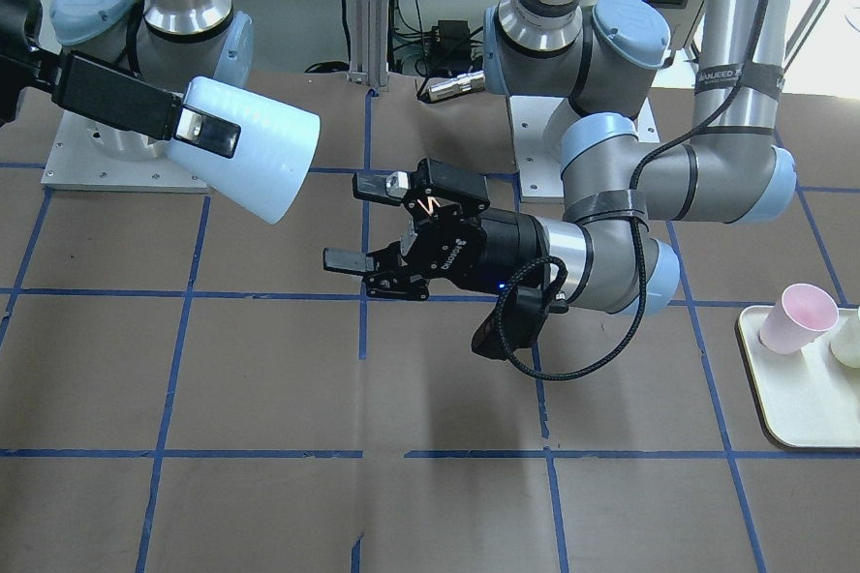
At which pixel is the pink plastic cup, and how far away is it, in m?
(803, 312), 0.939 m
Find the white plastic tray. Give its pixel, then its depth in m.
(809, 400), 0.918 m
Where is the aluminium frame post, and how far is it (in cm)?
(369, 19), 108.9 cm
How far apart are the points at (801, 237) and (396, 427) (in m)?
0.720
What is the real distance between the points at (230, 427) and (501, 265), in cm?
46.0
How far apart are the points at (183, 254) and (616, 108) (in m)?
0.677
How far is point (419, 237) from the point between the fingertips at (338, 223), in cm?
6.8
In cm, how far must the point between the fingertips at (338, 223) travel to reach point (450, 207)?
9.3
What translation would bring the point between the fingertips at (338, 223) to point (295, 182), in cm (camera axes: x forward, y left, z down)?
-9.5, 1.8, -0.9
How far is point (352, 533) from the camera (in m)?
0.802
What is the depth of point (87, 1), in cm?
89.5
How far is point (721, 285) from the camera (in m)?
1.010
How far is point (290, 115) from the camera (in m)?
0.455
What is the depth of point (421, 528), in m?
0.808
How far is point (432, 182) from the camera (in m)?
0.502
